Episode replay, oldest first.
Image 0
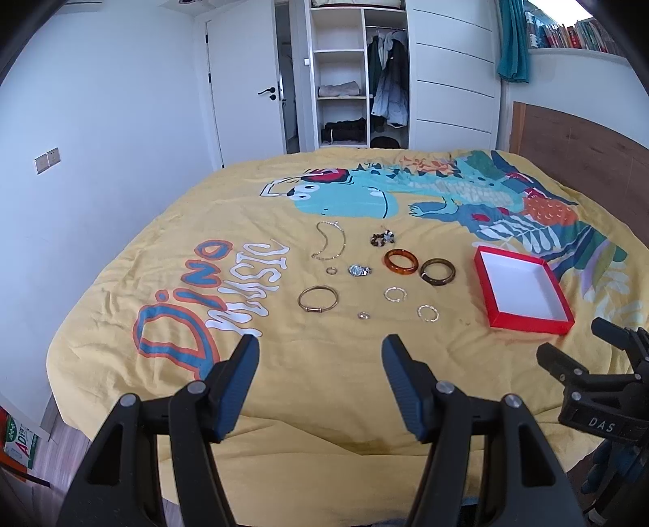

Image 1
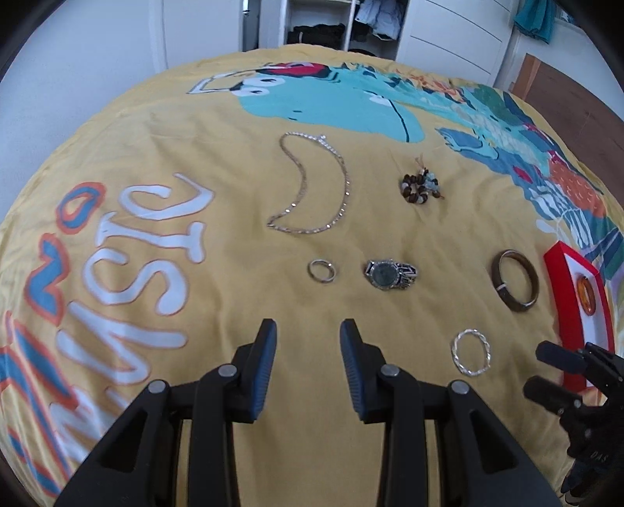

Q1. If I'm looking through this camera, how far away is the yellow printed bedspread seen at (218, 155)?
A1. From where the picture was taken, the yellow printed bedspread seen at (218, 155) is about 23.5 cm away.

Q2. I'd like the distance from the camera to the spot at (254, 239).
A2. From the viewpoint of this photo, the spot at (254, 239) is 18.3 cm away.

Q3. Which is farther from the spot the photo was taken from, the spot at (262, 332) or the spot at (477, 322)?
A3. Between the spot at (262, 332) and the spot at (477, 322), the object deeper in the scene is the spot at (477, 322).

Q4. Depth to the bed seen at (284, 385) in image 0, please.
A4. By my estimate, the bed seen at (284, 385) in image 0 is 30.3 cm from the camera.

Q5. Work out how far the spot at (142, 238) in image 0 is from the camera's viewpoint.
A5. The depth at the spot at (142, 238) in image 0 is 68.8 cm.

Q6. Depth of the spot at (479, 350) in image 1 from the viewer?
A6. The spot at (479, 350) in image 1 sits 14.9 cm from the camera.

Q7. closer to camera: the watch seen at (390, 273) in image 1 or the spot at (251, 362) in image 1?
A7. Checking the watch seen at (390, 273) in image 1 against the spot at (251, 362) in image 1, the one with less depth is the spot at (251, 362) in image 1.

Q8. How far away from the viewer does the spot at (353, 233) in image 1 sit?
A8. The distance between the lens and the spot at (353, 233) in image 1 is 19.9 cm.

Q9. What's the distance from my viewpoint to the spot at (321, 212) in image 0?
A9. Measured from the camera, the spot at (321, 212) in image 0 is 69.3 cm away.

